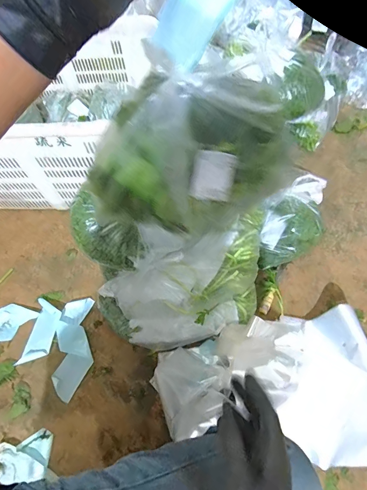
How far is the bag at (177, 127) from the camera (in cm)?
45.3
